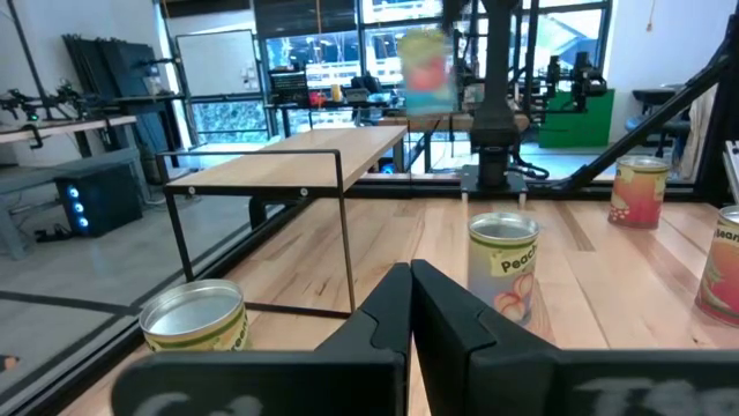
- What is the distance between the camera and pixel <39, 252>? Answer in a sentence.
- That's 8.7 ft.
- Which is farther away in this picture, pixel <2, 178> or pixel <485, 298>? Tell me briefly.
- Probably pixel <2, 178>.
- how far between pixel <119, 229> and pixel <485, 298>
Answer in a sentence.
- They're about 11.2 ft apart.
